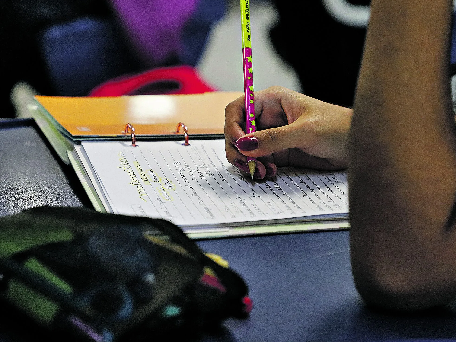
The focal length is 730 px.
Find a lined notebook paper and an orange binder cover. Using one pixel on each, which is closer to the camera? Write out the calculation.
Lined notebook paper: pixel (206, 186), depth: about 58.1 cm
Orange binder cover: pixel (139, 113), depth: about 75.5 cm
Comparison: 58.1 < 75.5
Closer to the camera: lined notebook paper
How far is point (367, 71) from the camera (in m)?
0.448
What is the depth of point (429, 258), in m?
0.437
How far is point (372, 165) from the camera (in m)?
0.442
